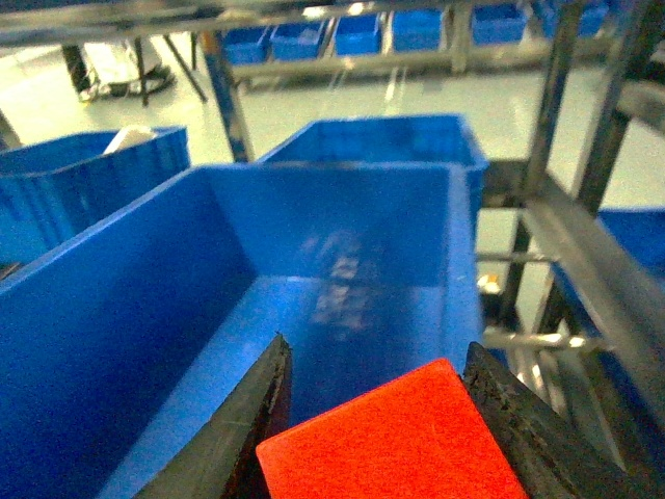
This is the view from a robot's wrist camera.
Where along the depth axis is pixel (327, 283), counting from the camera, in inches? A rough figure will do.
23
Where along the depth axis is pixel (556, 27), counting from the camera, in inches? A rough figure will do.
28
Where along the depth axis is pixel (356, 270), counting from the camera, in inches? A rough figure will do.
23
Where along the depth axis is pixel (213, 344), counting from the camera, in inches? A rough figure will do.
20
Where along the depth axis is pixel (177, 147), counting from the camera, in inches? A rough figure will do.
38
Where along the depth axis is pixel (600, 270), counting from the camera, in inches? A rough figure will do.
23
